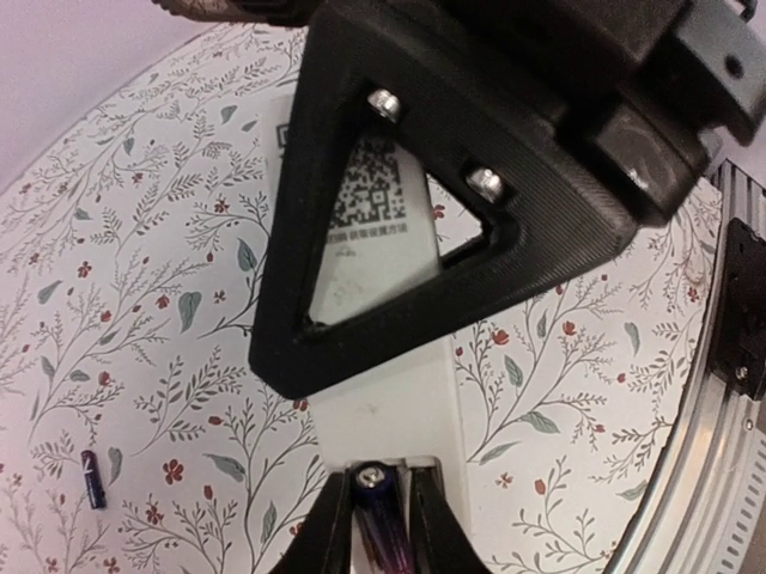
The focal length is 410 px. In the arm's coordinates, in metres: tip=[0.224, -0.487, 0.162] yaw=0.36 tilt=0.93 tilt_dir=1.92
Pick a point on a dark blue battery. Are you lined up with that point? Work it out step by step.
Dark blue battery: pixel (93, 484)
Spot straight below the gripper: (381, 492)
Offset right in the picture ≈ -0.199 m
Offset up in the picture ≈ -0.022 m
Picture right, in the arm's axes = (cos(yaw), sin(yaw)) = (cos(0.36), sin(0.36)) = (0.936, 0.352)
Picture up, in the arm's axes = (-sin(yaw), cos(yaw)) = (-0.352, 0.936)
Move = offset right * picture right + offset up * picture up = -0.199 * (0.936, 0.352) + (-0.022) * (-0.352, 0.936) = (-0.179, -0.091) m
New position = tip + move = (0.224, -0.487) + (-0.179, -0.091) = (0.045, -0.578) m
Distance to move = sqrt((-0.179)^2 + (-0.091)^2) = 0.201 m
Lined up (within 0.02 m)? 0.201 >= 0.02, so no
